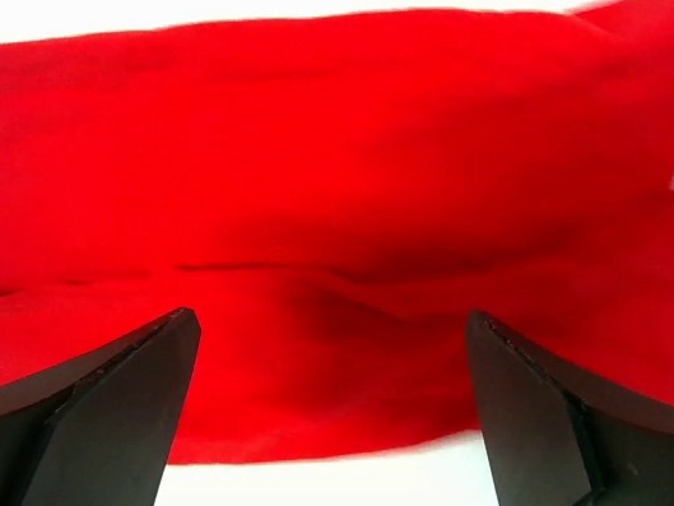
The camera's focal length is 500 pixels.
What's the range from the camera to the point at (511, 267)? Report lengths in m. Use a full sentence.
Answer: From the lens, the point at (511, 267) is about 0.201 m away.
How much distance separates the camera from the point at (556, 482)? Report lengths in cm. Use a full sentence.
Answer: The camera is separated from the point at (556, 482) by 8.3 cm.
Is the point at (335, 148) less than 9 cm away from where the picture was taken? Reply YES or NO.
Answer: NO.
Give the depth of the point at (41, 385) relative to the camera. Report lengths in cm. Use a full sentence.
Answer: In camera coordinates, the point at (41, 385) has a depth of 8.7 cm.
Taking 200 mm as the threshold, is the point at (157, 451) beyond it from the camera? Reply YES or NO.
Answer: NO.
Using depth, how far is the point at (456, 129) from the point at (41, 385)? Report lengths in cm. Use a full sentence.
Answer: The direct distance between the point at (456, 129) and the point at (41, 385) works out to 15.7 cm.
